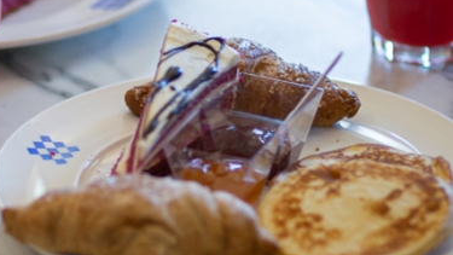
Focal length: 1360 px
**Depth estimate for the layered cake slice at column 179, row 90, please.
Options: 16.8 inches | 24.9 inches | 11.4 inches | 7.7 inches**
24.9 inches

**Now find how far the layered cake slice at column 179, row 90 is from the croissant at column 145, row 225.
Options: 5.4 inches | 3.8 inches | 7.7 inches**
3.8 inches

**What depth would a depth sensor at the camera report for the croissant at column 145, row 225?
Options: 12.8 inches | 21.9 inches**
21.9 inches

